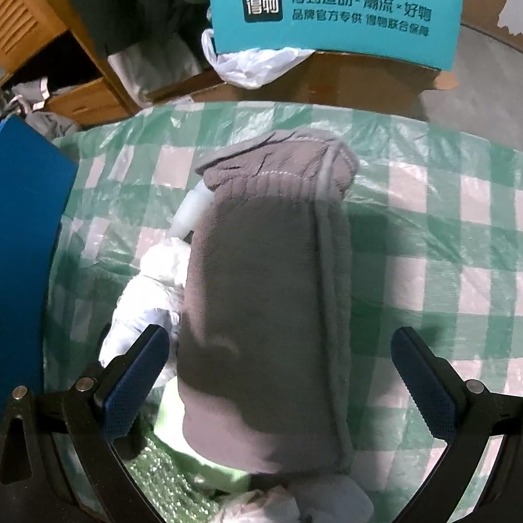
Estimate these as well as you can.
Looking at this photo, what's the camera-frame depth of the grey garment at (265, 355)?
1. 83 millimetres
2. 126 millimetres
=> 2.
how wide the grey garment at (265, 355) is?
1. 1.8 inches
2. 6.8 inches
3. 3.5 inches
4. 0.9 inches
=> 3.
